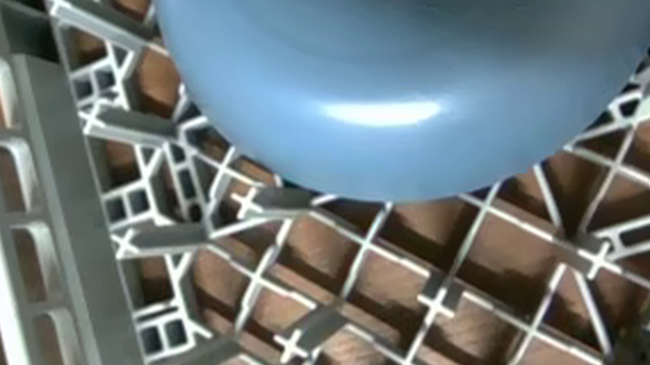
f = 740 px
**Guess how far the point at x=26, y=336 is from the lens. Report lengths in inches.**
I'd say 11.3 in.

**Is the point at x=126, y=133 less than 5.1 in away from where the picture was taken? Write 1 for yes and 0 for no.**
0

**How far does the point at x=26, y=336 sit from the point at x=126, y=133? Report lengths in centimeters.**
It comes to 9.2 cm.

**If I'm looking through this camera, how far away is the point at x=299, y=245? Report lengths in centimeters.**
36.0 cm from the camera.

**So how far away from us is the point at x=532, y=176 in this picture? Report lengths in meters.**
About 0.333 m.

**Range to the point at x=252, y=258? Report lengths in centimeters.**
Around 36.2 cm.

